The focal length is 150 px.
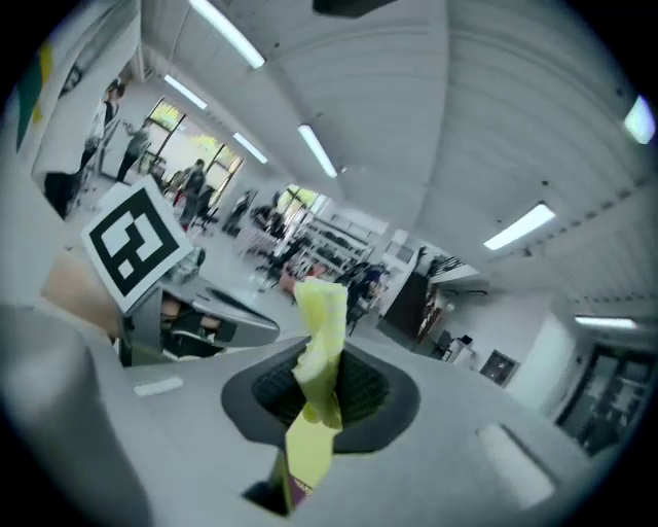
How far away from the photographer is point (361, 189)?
10.965ft

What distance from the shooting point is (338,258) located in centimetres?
342.2

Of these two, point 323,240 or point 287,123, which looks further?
point 323,240

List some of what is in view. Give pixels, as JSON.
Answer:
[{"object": "twisted strip", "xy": [321, 346]}]

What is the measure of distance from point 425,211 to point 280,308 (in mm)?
3185

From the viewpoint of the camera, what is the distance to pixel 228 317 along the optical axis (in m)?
0.124

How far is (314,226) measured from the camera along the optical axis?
3.793 m

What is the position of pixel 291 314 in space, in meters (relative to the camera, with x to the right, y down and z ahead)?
(-0.584, 0.914, 2.443)

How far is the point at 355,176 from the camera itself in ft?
9.745

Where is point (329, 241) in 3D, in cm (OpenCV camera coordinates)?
(6.5, -41.9, 358.0)

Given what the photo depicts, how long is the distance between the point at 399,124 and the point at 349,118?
0.706 m

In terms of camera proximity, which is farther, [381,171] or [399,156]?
[381,171]

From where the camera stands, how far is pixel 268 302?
2.394 meters

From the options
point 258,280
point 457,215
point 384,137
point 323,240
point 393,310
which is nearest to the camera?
point 384,137

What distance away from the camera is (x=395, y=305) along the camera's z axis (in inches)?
194.83

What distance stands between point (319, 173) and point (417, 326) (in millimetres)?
5813

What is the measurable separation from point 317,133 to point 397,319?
550.4 cm

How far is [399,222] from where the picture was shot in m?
3.366
